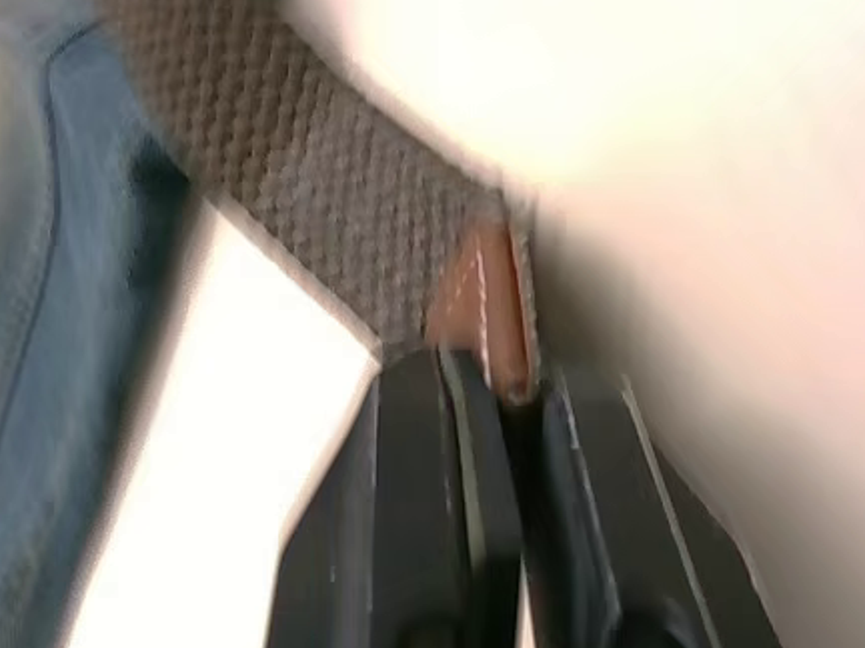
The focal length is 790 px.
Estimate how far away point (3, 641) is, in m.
0.199
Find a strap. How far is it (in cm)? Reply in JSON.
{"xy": [419, 251], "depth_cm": 11.1}
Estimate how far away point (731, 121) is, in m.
0.087
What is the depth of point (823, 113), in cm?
8.0
